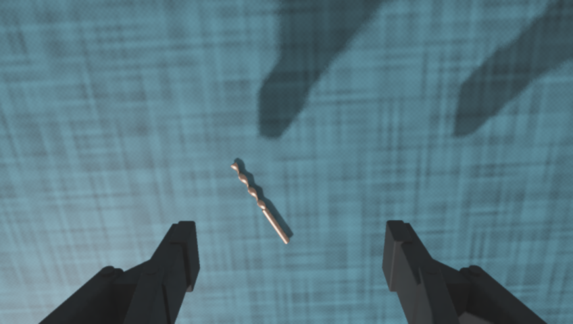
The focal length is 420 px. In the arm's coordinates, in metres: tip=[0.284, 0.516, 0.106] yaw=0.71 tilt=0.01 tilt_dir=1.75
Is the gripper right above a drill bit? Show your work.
Drill bit: at (261, 205)
Going straight down, the gripper lands at: (290, 198)
Gap right in the picture ≈ -0.014 m
Gap up in the picture ≈ -0.002 m
Picture right, in the arm's axes = (cos(yaw), sin(yaw)) = (cos(0.71), sin(0.71)) = (0.758, 0.652)
Picture up, in the arm's axes = (-sin(yaw), cos(yaw)) = (-0.652, 0.758)
Move = gap right * picture right + gap up * picture up = -0.014 * (0.758, 0.652) + (-0.002) * (-0.652, 0.758) = (-0.009, -0.011) m
Target = tip + move = (0.284, 0.516) + (-0.009, -0.011) = (0.275, 0.505) m
Length of the move = sqrt((-0.009)^2 + (-0.011)^2) = 0.014 m
Lined up (within 0.02 m)? 0.014 < 0.02, so yes
